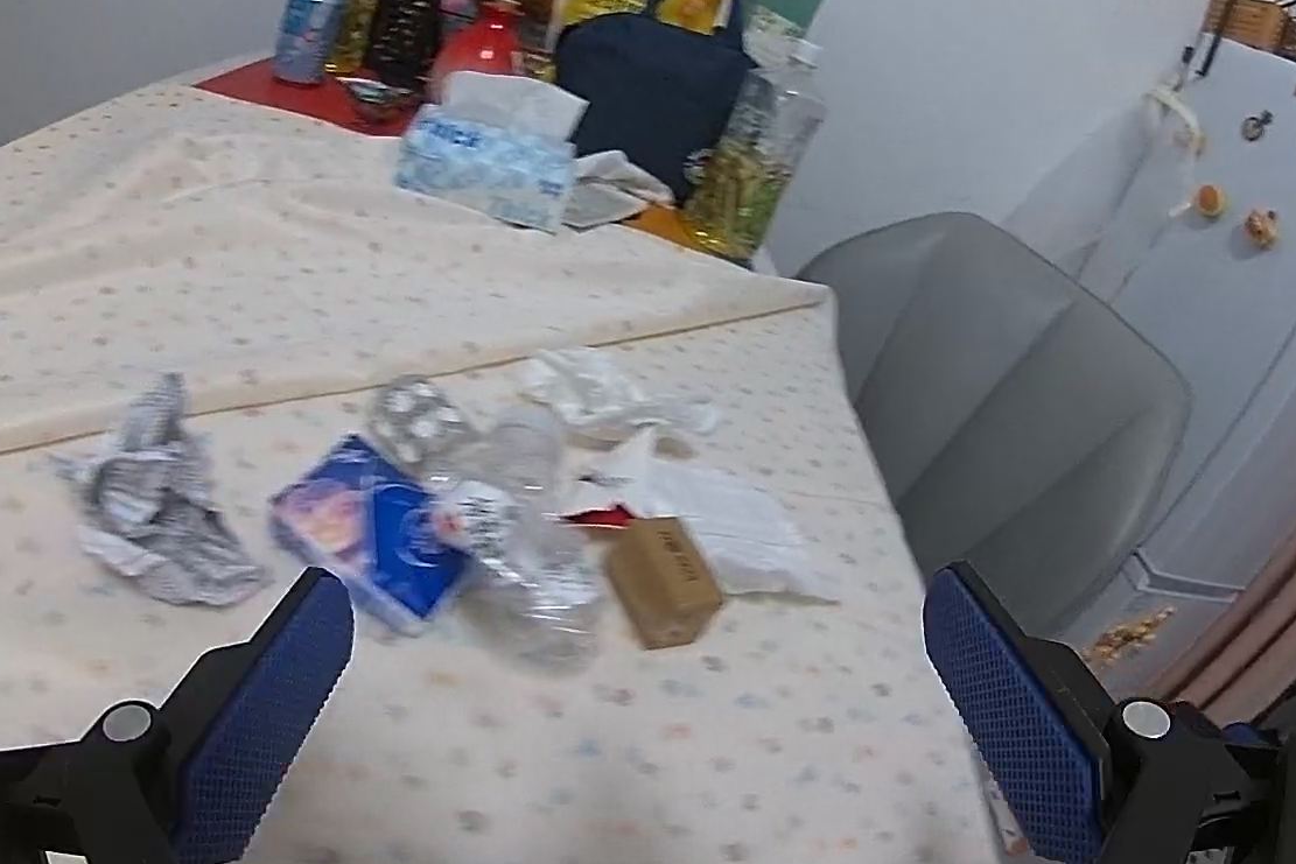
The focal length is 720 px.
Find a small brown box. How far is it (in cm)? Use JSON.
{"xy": [665, 582], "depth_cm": 26.6}
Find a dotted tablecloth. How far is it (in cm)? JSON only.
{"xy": [519, 850], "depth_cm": 18.3}
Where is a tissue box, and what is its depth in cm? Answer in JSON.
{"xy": [490, 162], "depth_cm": 52.2}
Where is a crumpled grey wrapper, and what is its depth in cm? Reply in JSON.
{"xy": [158, 494], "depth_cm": 18.3}
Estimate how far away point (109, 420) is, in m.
0.236
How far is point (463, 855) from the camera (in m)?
0.174
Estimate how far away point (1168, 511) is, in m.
0.875
